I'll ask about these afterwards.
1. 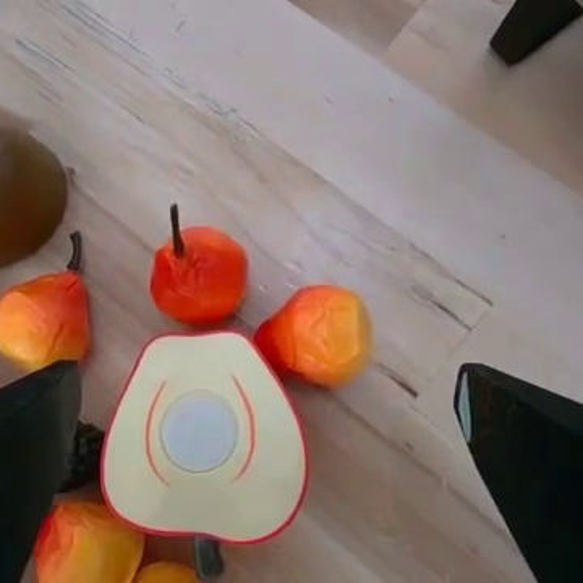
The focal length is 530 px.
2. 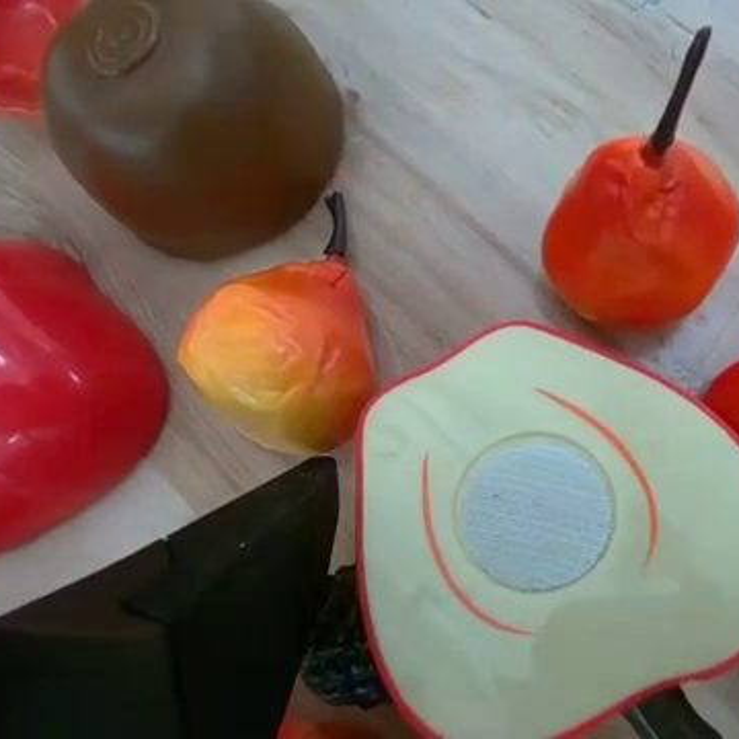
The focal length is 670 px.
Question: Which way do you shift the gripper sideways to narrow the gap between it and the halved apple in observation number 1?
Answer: left

